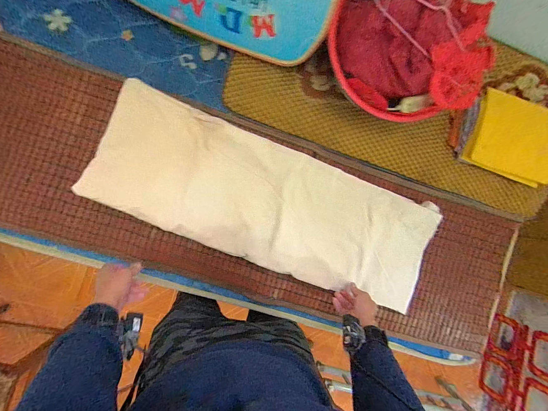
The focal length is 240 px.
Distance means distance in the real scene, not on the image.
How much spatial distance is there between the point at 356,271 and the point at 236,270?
0.35 meters

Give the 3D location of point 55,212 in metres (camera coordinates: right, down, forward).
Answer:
(-0.572, 0.018, 0.623)

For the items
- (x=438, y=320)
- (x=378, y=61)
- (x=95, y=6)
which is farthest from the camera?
(x=438, y=320)

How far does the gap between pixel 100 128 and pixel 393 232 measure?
0.87m

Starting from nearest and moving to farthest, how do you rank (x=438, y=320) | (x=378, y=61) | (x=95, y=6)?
(x=378, y=61) < (x=95, y=6) < (x=438, y=320)

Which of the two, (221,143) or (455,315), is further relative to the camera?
(455,315)

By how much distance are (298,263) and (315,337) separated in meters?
0.95

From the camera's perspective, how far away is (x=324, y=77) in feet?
2.29

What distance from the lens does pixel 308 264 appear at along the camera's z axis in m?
0.68

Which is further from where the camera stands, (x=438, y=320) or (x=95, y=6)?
(x=438, y=320)

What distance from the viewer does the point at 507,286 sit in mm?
1515

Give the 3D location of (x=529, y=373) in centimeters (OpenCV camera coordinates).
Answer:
(140.3, 92.1, 130.8)

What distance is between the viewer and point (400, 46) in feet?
1.83

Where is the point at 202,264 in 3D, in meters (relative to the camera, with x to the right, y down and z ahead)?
(-0.204, 0.168, 0.680)

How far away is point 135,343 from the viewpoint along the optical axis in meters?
0.43

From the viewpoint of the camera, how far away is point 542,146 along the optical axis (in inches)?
27.98

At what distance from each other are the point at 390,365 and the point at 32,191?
92.4 centimetres

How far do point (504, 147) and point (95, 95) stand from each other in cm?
132.6

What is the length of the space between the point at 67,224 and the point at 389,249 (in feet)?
2.93

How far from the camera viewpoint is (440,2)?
53.5 cm

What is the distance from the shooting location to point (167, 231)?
64.5cm

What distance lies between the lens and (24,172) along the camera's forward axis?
0.61m
